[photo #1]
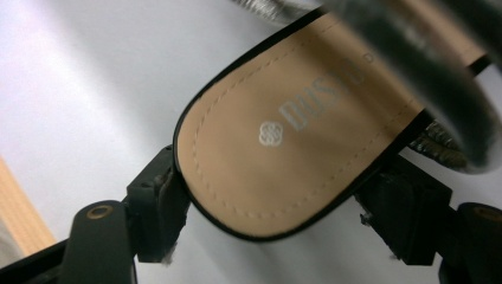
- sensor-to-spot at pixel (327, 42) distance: 3.1in
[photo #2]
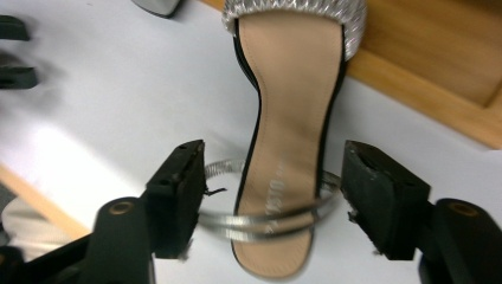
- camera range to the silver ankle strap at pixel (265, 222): 5.9in
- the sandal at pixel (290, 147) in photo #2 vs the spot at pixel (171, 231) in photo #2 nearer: the spot at pixel (171, 231) in photo #2
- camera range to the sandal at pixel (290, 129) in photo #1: 3.0in
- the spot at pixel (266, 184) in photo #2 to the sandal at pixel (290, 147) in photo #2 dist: 1.1in
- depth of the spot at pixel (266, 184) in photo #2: 6.4in
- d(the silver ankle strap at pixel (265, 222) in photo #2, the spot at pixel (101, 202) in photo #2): 7.3in
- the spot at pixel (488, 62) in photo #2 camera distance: 7.2in
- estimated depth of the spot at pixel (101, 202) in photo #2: 9.9in
